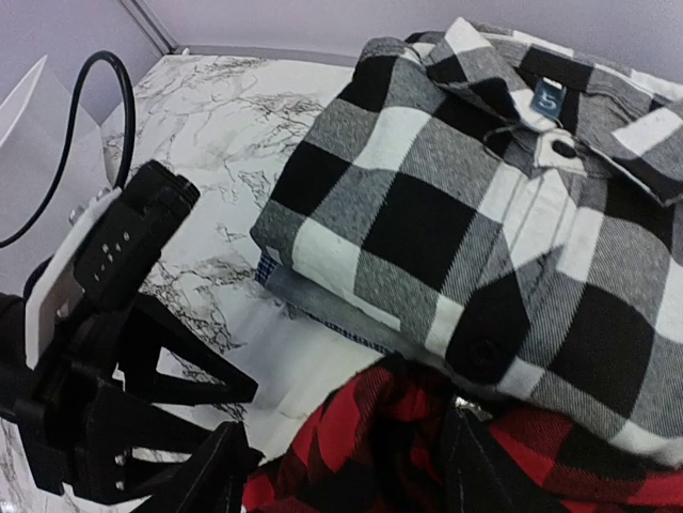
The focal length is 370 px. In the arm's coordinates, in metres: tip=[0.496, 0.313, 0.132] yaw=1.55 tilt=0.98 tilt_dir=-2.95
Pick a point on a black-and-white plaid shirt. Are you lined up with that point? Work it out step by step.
Black-and-white plaid shirt: pixel (510, 237)
Where the gripper would land if lowered straight down: (355, 439)
Gap right in the image ≈ 0.062 m
Gap up in the image ≈ 0.064 m
Image right, in the arm's axes = (cos(yaw), sin(yaw)) = (cos(1.55), sin(1.55)) = (0.021, 1.000)
Image up, in the arm's axes = (-sin(yaw), cos(yaw)) = (-1.000, 0.021)
Move = gap right × image right + gap up × image up = 0.062 × (0.021, 1.000) + 0.064 × (-1.000, 0.021) = (-0.063, 0.063) m
Target = tip + move = (0.496, 0.313) + (-0.063, 0.063) = (0.433, 0.376) m
Length of the move = √((-0.063)² + 0.063²) = 0.089 m
Lined up (within 0.02 m)? 0.089 ≥ 0.02, so no
